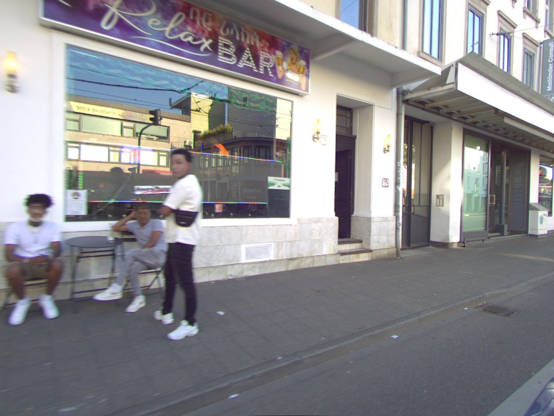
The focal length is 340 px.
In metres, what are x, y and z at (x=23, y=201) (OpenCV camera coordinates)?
(-2.76, -0.07, 3.87)

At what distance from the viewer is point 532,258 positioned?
28.8 feet

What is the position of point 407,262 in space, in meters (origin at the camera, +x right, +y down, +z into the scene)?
(2.89, 1.16, 7.52)

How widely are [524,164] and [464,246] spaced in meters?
6.39

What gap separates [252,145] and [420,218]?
572 centimetres

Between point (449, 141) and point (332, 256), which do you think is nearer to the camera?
point (332, 256)

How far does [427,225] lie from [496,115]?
3542mm

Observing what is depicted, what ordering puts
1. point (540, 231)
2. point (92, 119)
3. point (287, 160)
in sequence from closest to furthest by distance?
point (287, 160) < point (92, 119) < point (540, 231)

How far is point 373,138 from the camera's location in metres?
7.71

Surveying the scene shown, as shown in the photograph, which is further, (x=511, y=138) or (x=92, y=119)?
(x=511, y=138)

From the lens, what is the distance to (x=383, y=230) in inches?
310

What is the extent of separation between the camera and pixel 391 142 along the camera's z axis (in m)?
8.05

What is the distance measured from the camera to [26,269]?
11.8 feet

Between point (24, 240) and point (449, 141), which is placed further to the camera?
point (449, 141)

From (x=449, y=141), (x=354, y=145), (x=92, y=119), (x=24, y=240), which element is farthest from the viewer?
(x=449, y=141)

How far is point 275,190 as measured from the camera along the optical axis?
20.1 ft

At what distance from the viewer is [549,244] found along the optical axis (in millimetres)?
11037

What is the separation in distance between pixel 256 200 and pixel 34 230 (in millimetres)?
3152

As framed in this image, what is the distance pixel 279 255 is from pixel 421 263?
3457 mm

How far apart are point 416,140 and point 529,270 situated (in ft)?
15.8

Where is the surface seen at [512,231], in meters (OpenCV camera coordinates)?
(9.35, 0.89, 13.32)

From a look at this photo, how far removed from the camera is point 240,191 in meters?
5.75

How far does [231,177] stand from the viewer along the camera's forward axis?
569cm
